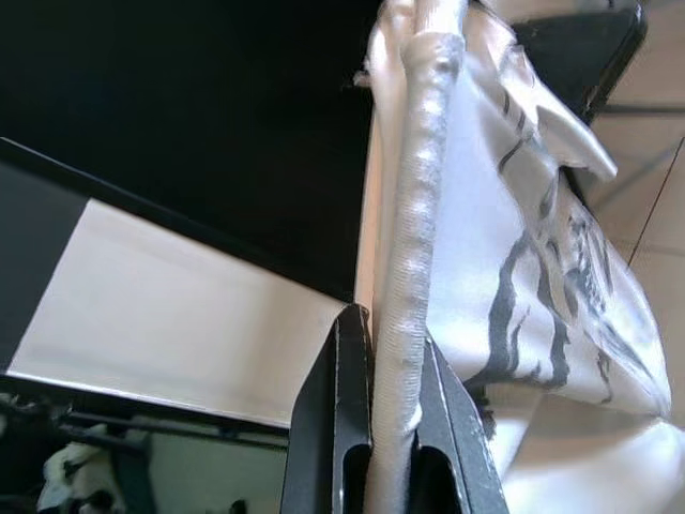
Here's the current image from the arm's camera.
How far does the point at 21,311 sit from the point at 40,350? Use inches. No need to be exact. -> roughly 3 in
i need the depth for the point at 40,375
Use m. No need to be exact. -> Roughly 0.78 m from the viewpoint.
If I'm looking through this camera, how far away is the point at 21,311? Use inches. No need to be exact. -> 30 in or so.
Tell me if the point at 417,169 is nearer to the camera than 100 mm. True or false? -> true
